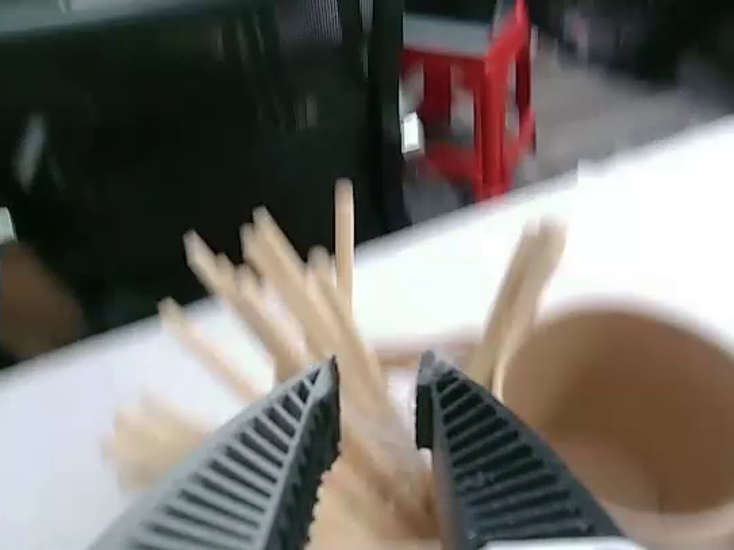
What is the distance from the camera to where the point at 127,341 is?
0.427 meters

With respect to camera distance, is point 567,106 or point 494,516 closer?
point 494,516

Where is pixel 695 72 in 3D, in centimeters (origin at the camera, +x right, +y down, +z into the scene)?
(91.9, -56.7, 168.5)

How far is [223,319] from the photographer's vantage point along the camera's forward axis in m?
0.433

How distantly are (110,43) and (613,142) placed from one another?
1365 mm

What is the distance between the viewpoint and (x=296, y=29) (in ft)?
1.586

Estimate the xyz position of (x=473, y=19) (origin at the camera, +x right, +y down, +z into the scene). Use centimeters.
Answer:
(21.6, -51.8, 122.3)

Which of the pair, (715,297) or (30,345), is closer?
(715,297)

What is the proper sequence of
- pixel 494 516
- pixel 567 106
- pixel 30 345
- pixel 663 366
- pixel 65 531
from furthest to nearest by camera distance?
pixel 567 106 > pixel 30 345 > pixel 65 531 > pixel 663 366 > pixel 494 516

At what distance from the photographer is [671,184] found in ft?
1.531

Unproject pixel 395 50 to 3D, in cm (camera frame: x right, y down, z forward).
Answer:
(2.7, -21.2, 57.0)

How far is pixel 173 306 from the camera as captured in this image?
2.459 ft

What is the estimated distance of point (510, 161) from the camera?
139.0 centimetres

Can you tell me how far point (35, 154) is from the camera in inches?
20.81

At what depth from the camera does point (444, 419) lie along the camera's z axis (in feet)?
0.346

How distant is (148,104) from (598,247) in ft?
1.218

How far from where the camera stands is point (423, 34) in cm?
126.3

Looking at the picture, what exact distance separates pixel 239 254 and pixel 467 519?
0.656 metres

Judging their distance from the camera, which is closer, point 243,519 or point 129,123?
point 243,519

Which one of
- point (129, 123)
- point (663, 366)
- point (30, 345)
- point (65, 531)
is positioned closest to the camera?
point (663, 366)

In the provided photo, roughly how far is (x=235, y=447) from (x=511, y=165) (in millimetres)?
1387

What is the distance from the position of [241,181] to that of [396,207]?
0.744 ft

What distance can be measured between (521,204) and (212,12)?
0.882 feet
